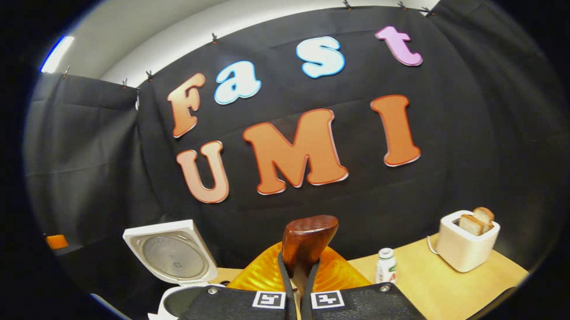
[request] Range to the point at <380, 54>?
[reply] about 581mm
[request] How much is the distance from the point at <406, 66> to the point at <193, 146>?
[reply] about 1034mm
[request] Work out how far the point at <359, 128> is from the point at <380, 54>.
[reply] about 385mm
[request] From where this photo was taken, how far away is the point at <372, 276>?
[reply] about 470mm
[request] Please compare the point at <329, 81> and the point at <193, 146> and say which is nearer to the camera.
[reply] the point at <329, 81>
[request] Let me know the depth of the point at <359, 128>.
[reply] about 637mm
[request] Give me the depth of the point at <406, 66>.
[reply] about 558mm
